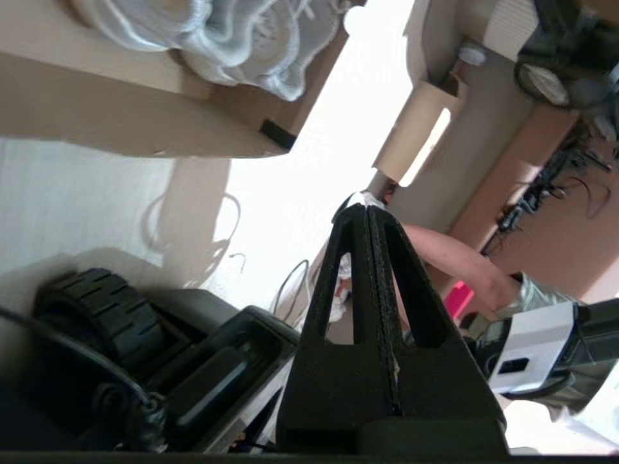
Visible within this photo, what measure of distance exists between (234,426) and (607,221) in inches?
54.08

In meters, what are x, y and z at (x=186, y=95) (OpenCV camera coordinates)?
(-0.113, -0.126, 0.388)

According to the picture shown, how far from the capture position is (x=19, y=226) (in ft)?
1.08

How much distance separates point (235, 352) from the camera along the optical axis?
40.1 centimetres

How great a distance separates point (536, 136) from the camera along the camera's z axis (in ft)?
3.83

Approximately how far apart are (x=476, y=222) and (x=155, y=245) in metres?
1.07

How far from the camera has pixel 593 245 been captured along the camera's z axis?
1.30m

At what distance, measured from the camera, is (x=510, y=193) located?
1240 millimetres

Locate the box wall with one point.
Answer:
(78,123)

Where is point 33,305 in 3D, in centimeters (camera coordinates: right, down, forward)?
(-25.1, 6.7, 38.7)

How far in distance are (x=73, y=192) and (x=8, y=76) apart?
0.13 m

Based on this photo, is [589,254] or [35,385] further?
[589,254]

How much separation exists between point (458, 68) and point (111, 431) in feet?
3.91

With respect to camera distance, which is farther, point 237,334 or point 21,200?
point 237,334

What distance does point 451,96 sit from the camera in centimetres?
102.4

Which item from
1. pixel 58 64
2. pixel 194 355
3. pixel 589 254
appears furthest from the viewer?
pixel 589 254

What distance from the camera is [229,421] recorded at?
35.7 cm

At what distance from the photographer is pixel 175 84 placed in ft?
1.23
